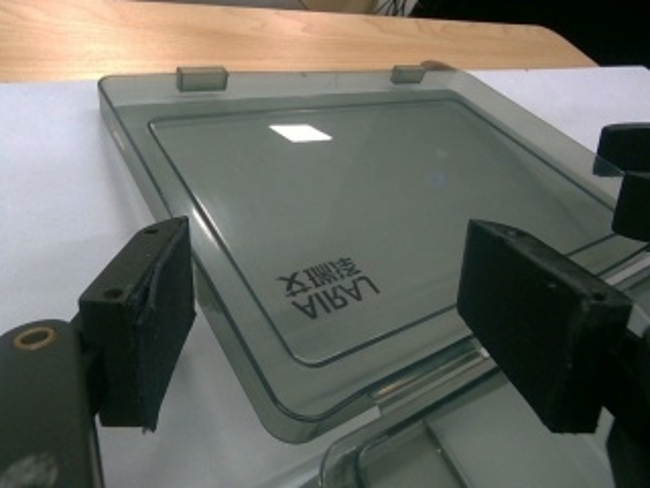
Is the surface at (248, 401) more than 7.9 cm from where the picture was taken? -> Yes.
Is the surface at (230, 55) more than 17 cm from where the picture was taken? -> Yes.
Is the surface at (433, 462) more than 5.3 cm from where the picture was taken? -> Yes.
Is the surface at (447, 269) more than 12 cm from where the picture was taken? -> Yes.
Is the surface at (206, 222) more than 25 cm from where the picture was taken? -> No.
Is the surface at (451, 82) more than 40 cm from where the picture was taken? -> No.
